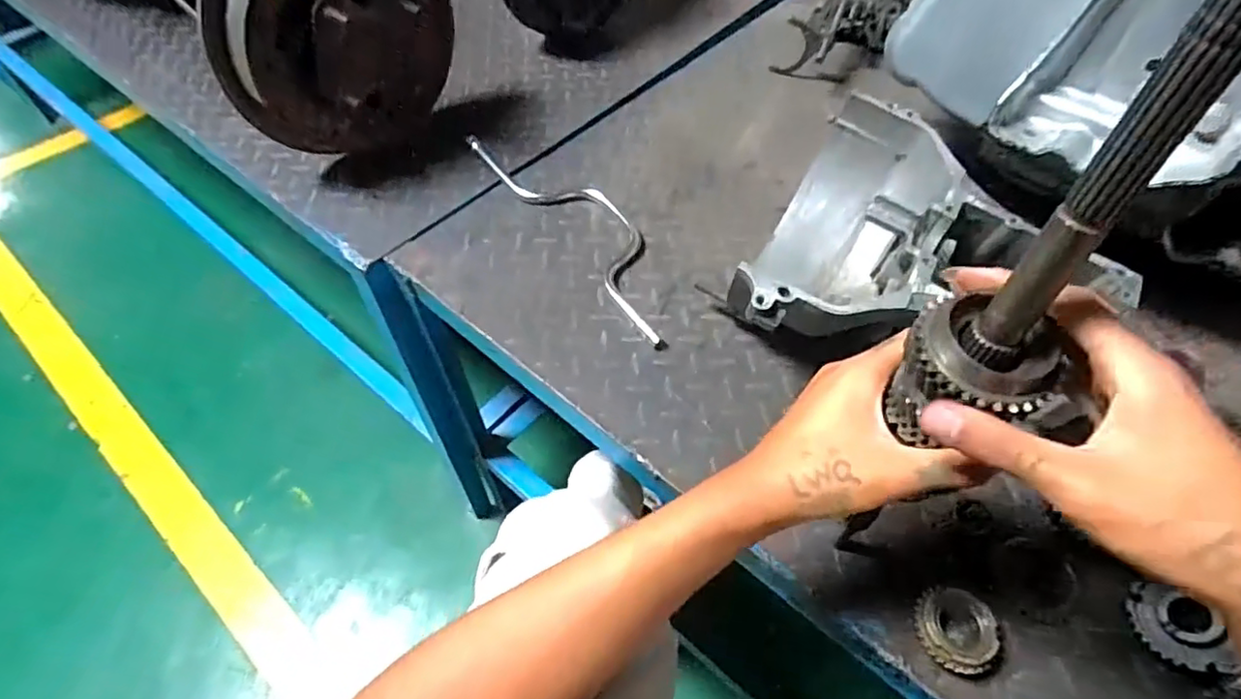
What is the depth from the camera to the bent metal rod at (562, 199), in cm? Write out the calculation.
Edges: (470, 134), (667, 347)
Physical size across the line of sight ≈ 32.3 cm
Size in pixels = √((667 − 470)² + (347 − 134)²) = 290 px
Focal length ≈ 620 px
Depth = focal length × physical size / size in pixels = 620 × 32.3 / 290 = 69.1 cm
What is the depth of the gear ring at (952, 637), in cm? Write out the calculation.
Edges: (958, 587), (958, 675)
Physical size across the line of sight ≈ 6.1 cm
Size in pixels = 675 − 587 = 88 px
Depth = focal length × physical size / size in pixels = 620 × 6.1 / 88 = 43.0 cm
